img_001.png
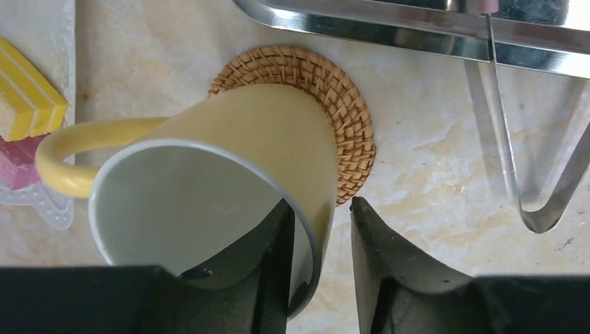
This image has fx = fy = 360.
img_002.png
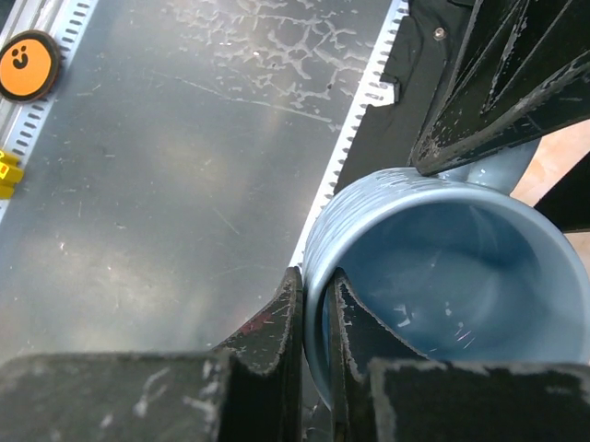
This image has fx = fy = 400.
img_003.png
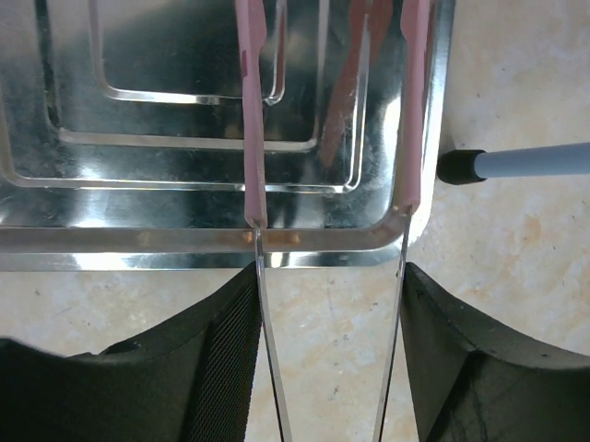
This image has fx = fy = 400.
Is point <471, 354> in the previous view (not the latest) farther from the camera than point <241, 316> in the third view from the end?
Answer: Yep.
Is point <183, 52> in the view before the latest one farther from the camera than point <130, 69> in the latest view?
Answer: Yep.
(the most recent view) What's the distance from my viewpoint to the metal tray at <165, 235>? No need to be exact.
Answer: 22cm.
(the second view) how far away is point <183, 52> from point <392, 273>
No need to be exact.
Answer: 37cm.
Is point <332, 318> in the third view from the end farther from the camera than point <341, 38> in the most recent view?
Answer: Yep.
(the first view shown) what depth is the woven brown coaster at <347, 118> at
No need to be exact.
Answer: 20cm.
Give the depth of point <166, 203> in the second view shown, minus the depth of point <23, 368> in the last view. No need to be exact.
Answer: 37cm.
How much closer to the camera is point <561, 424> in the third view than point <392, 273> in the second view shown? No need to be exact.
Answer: 12cm.
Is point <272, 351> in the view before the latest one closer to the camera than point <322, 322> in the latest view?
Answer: Yep.
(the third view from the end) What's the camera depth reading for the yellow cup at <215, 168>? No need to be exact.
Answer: 18cm.
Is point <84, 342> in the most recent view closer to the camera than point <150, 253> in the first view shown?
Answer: Nope.
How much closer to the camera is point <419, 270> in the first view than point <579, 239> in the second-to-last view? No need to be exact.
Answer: 21cm.
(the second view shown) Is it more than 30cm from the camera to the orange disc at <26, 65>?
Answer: Yep.
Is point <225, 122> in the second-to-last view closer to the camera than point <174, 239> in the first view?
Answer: Nope.
